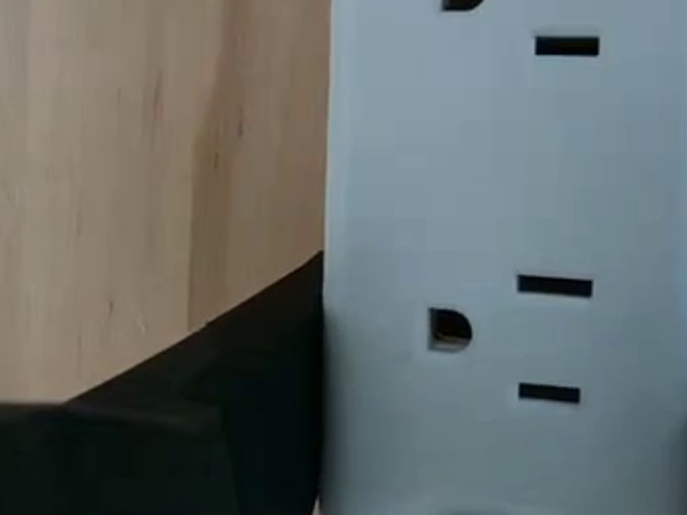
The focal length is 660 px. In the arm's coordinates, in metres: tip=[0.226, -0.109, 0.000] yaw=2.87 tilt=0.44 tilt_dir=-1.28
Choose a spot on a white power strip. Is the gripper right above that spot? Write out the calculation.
White power strip: pixel (529, 161)
Going straight down, the gripper lands at: (494, 283)
Offset right in the picture ≈ 0.010 m
Offset up in the picture ≈ 0.019 m
Picture right, in the arm's axes = (cos(yaw), sin(yaw)) = (cos(2.87), sin(2.87)) = (-0.963, 0.268)
Picture up, in the arm's axes = (-sin(yaw), cos(yaw)) = (-0.268, -0.963)
Move = offset right × picture right + offset up × picture up = 0.010 × (-0.963, 0.268) + 0.019 × (-0.268, -0.963) = (-0.015, -0.016) m
Goal = tip + move = (0.226, -0.109) + (-0.015, -0.016) = (0.211, -0.125) m
Length of the move = √((-0.015)² + (-0.016)²) = 0.022 m
Lined up (within 0.02 m)? 0.022 ≥ 0.02, so no
